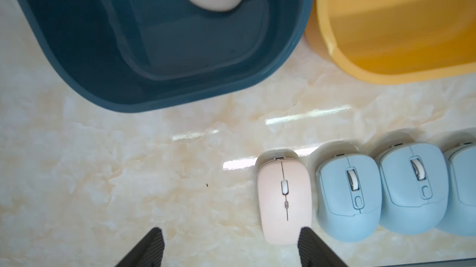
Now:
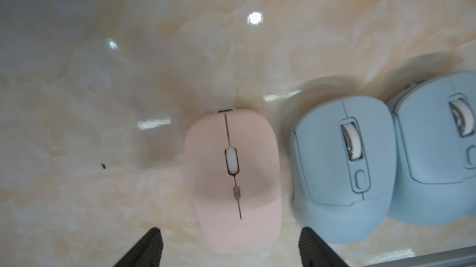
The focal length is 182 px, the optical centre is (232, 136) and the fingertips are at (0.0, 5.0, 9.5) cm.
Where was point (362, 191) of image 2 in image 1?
[359, 208]
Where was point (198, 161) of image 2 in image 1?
[265, 187]
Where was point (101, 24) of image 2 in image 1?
[221, 116]
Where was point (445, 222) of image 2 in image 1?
[420, 232]
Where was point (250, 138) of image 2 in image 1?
[295, 175]
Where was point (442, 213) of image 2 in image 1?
[414, 225]
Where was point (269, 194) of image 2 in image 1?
[305, 207]
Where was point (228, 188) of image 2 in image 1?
[281, 202]
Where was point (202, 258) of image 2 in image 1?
[254, 248]
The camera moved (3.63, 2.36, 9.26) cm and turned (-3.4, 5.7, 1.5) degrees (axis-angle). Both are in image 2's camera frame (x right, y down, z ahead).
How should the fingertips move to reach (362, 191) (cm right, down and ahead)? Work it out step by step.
In image 1: (359, 208)
Lens distortion: small
Without the rotation = (359, 208) rotated by (3.4, -5.7, -1.5) degrees = (333, 189)
Disparity in x = 333 - 362 = -29 px
Pixels from centre = 333 - 232 = 101 px
Depth = (focal length * move right - pixels from centre * move ahead) / disparity = (182 * 3.63 - 101 * 9.26) / (-29) = (660.66 - 935.26) / (-29) = -274.6 / (-29) = 9.5 cm
Right of the camera: about 6.8 cm
Down from the camera: about 2.7 cm
Offset = (right, down, depth) - fingertips = (6.8, 2.7, 9.5) - (0.0, 5.0, 9.5) = (6.8, -2.3, 0.0) cm
Would the fingertips close on that exact spot? no
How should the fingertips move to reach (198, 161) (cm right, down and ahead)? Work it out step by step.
In image 1: (265, 187)
Lens distortion: small
Without the rotation = (265, 187) rotated by (3.4, -5.7, -1.5) degrees = (247, 174)
Disparity in x = 247 - 198 = 49 px
Pixels from centre = 247 - 232 = 15 px
Depth = (focal length * move right - pixels from centre * move ahead) / disparity = (182 * 3.63 - 15 * 9.26) / 49 = (660.66 - 138.9) / 49 = 521.76 / 49 = 10.6 cm
Right of the camera = (x - centre x) * depth / focal length = (198 - 232) * 10.6 / 182 = -2.0 cm
Down from the camera = (y - centre y) * depth / focal length = (161 - 136) * 10.6 / 182 = 1.5 cm
Offset = (right, down, depth) - fingertips = (-2.0, 1.5, 10.6) - (0.0, 5.0, 9.5) = (-2.0, -3.5, 1.1) cm
Would the fingertips close on that exact spot? no
